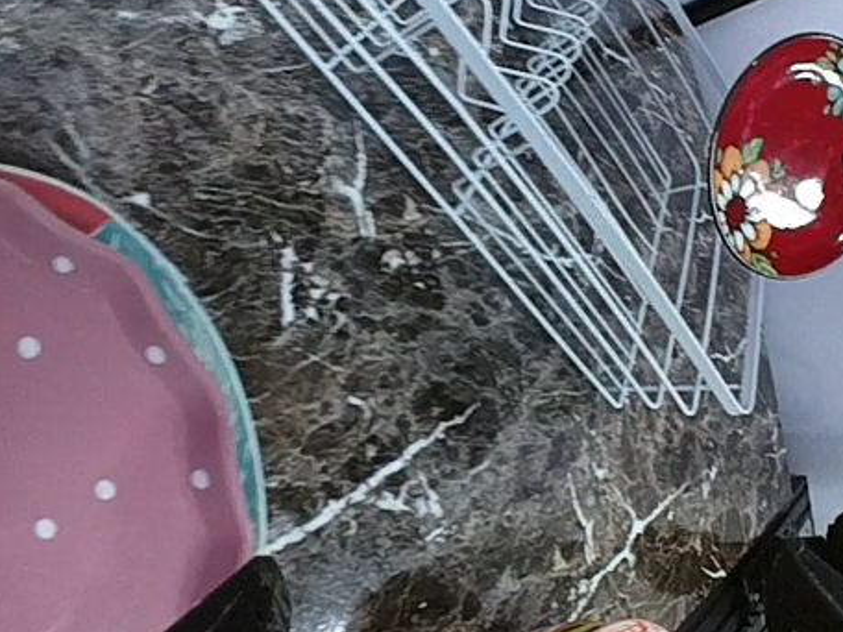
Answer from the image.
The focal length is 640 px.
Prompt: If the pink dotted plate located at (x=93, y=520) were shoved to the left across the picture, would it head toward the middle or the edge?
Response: The edge

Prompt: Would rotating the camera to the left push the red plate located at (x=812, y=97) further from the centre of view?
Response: Yes

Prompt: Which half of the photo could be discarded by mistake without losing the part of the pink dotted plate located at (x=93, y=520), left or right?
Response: Right

